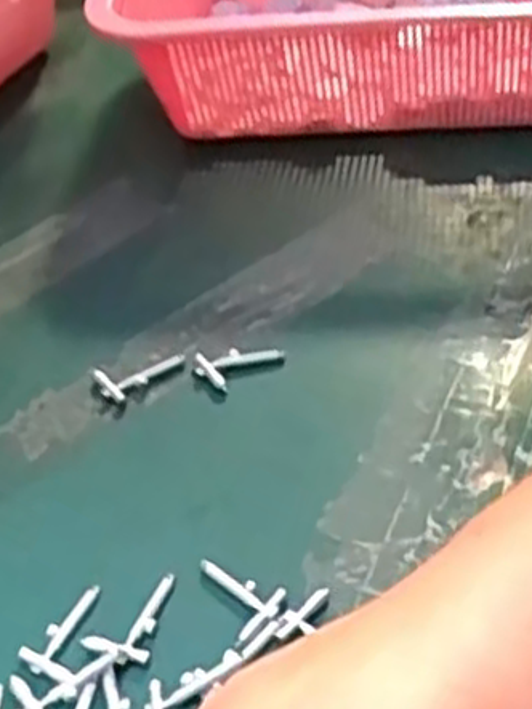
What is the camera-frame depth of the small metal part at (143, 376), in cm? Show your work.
Edges: (90, 381), (184, 365)
True span parallel to the image plane ≈ 4.0 cm
Span in the image = sqrt((184 - 90)^2 + (381 - 365)^2) = 95 px
Focal length ≈ 1120 px
Depth = focal length * true span / span in the image = 1120 * 4.0 / 95 = 47.2 cm
